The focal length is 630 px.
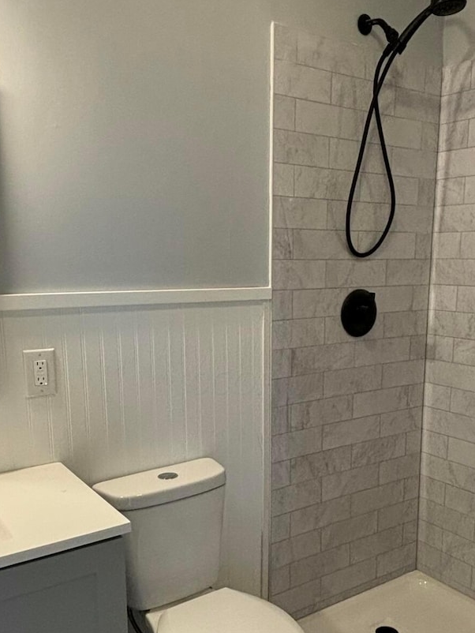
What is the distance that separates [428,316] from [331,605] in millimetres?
1239

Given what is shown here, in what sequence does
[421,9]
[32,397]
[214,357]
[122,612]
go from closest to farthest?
[122,612], [32,397], [214,357], [421,9]

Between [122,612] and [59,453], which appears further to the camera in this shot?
[59,453]

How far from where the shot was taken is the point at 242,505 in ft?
7.05

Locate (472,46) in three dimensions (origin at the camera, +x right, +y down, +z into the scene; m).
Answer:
(0.87, -0.99, 2.41)

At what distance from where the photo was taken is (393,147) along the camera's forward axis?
2413mm

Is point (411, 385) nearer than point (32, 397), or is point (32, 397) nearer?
point (32, 397)

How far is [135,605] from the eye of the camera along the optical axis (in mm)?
1725

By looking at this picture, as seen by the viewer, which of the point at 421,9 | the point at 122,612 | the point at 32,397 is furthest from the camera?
the point at 421,9

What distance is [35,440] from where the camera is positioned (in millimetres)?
1769

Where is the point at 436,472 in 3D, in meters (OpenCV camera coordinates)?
(0.84, 0.66, 2.59)

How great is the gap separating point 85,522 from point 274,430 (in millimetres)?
946

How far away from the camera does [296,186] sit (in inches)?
85.5

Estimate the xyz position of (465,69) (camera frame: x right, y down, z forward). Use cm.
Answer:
(86, -91, 244)

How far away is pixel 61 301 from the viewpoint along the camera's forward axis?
177 cm

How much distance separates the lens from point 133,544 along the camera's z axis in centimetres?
169

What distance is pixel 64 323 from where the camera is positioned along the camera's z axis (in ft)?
5.89

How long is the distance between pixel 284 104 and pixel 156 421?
3.61ft

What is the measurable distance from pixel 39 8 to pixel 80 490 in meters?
1.22

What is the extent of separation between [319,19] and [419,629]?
87.3 inches

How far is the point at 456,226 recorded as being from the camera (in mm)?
2486

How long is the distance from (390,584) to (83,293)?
1783 millimetres

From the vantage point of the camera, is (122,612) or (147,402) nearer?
(122,612)
